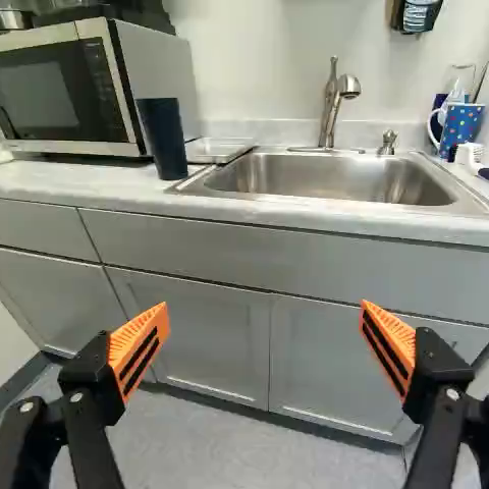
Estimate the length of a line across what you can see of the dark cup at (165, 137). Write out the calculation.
Actual size: about 8.1 cm
Endpoints: (147, 142), (183, 133)
Size in the image = sqrt((183 - 147)^2 + (142 - 133)^2) = 37 px
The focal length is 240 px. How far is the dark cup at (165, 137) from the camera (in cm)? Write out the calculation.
Depth = focal length * actual size / size in the image = 240 * 8.1 / 37 = 52.5 cm
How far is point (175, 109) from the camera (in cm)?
51.5
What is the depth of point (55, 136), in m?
0.69
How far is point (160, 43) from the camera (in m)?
0.66
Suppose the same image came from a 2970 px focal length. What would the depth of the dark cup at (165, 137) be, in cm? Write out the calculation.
Depth = focal length * actual size / size in the image = 2970 * 8.1 / 37 = 650.2 cm
